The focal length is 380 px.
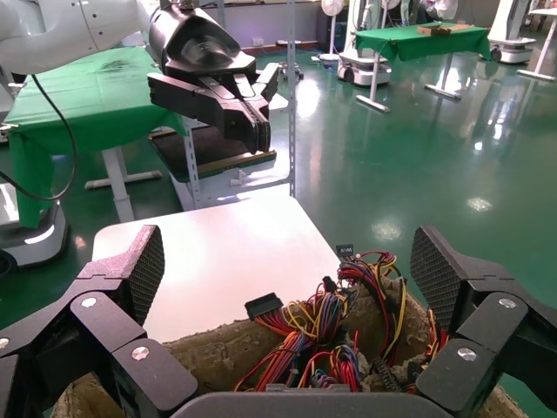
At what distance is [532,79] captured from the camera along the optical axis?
14.760ft

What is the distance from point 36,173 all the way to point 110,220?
1017 millimetres

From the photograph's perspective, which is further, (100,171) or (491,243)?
(100,171)

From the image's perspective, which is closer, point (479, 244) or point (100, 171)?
point (479, 244)

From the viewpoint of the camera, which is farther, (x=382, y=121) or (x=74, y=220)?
(x=382, y=121)

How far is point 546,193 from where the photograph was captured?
95.53 inches

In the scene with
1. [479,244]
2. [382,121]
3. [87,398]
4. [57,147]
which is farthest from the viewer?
[382,121]

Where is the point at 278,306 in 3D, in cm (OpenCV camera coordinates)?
(0.0, 11.0, 42.9)

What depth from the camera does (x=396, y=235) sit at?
6.785 ft

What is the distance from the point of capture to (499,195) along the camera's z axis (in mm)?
2414

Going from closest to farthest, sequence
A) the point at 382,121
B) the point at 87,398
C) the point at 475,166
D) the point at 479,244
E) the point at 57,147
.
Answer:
the point at 87,398, the point at 57,147, the point at 479,244, the point at 475,166, the point at 382,121

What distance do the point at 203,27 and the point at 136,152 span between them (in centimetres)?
302.3

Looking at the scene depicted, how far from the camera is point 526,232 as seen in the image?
209.6 centimetres

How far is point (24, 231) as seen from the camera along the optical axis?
6.066ft

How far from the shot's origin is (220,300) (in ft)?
2.635

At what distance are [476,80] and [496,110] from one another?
3.309 ft

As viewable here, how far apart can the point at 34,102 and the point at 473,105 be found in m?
3.741

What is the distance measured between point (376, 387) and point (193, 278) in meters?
0.568

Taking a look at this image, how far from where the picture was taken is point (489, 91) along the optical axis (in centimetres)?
419.1

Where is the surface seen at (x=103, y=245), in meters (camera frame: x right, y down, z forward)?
(-0.477, 0.098, 1.007)

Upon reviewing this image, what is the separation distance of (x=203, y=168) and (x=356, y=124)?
1944 mm

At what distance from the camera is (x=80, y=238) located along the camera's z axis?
2196mm

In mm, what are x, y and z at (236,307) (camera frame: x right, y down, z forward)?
(-89, 205, 783)
